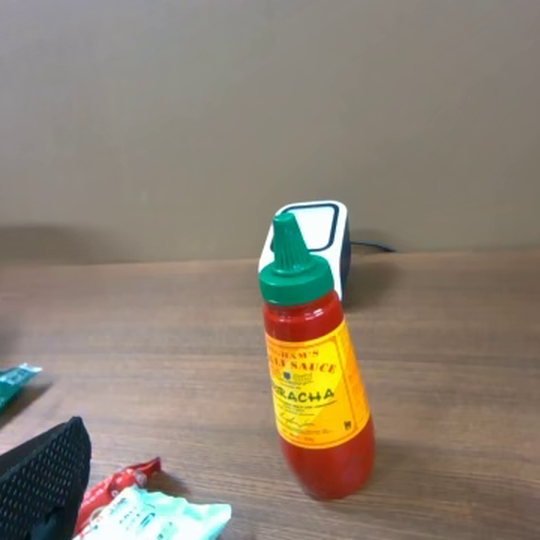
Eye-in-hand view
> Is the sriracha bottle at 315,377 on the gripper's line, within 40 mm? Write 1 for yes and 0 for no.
0
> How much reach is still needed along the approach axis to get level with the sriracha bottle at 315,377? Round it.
15 cm
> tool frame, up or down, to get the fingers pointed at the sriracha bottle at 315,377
down
